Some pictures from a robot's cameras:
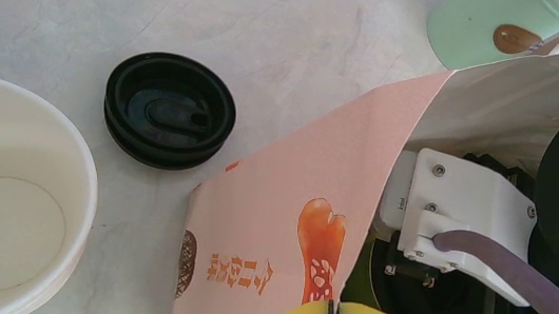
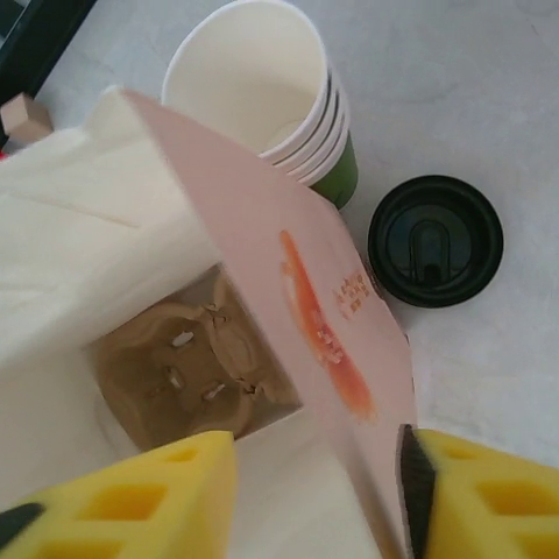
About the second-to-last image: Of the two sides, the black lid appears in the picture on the left.
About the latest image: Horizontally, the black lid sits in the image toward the right.
